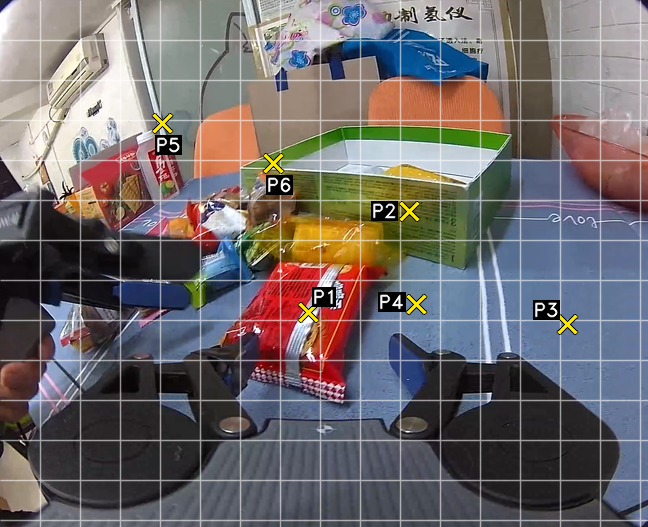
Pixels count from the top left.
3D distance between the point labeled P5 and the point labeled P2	159.3 centimetres
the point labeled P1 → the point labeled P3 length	16.9 centimetres
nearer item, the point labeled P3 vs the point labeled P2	the point labeled P3
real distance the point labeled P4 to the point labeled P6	27.5 centimetres
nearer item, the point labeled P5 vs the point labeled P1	the point labeled P1
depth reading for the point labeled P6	37.9 centimetres
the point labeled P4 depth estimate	19.7 centimetres
